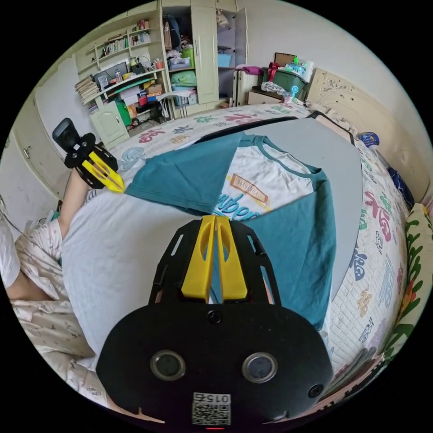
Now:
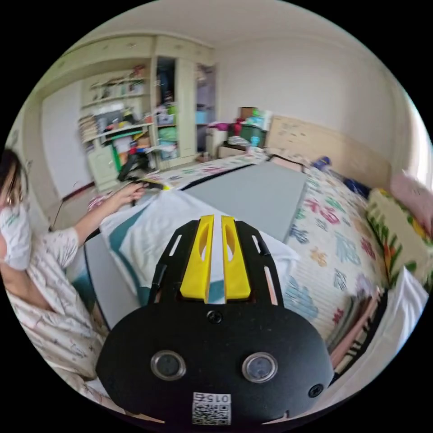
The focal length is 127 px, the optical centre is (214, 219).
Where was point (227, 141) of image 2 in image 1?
[259, 87]
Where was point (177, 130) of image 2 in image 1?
[194, 74]
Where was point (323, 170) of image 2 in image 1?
[370, 148]
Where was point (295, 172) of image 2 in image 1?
[344, 141]
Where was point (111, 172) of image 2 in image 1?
[120, 128]
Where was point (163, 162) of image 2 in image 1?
[178, 109]
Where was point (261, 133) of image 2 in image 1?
[302, 84]
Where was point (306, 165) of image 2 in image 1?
[354, 136]
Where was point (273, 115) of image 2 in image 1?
[316, 67]
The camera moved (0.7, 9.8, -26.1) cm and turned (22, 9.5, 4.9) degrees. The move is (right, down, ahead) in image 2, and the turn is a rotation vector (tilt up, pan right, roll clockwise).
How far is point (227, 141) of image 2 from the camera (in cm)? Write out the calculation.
In image 1: (259, 87)
Lens distortion: too large to triangulate
Estimated depth: about 230.3 cm
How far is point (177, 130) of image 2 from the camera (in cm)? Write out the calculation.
In image 1: (194, 74)
Lens distortion: too large to triangulate
Estimated depth: about 249.9 cm
